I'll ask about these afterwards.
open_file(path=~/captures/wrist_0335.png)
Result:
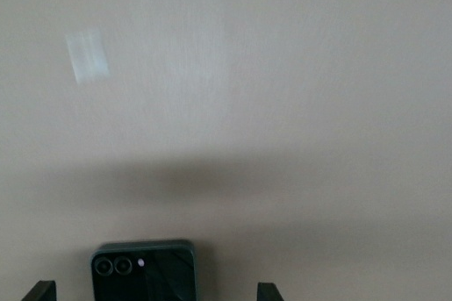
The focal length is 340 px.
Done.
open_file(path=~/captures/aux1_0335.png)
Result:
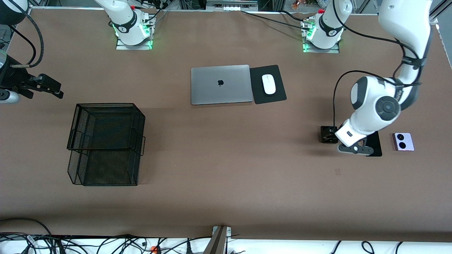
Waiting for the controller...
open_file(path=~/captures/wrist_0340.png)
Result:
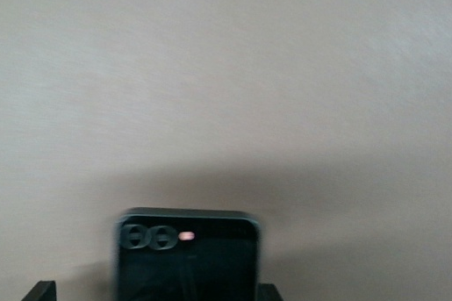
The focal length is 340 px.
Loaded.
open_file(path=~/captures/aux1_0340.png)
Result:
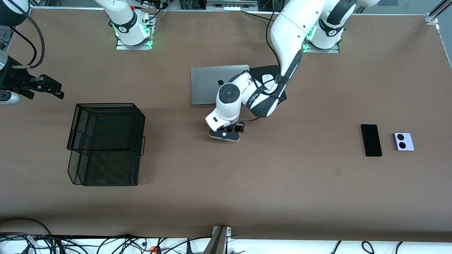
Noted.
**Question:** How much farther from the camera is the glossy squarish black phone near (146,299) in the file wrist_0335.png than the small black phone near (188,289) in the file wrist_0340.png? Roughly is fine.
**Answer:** 61 mm

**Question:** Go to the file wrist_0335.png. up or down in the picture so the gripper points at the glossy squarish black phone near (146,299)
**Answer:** down

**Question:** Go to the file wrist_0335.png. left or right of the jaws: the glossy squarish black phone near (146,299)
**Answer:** left

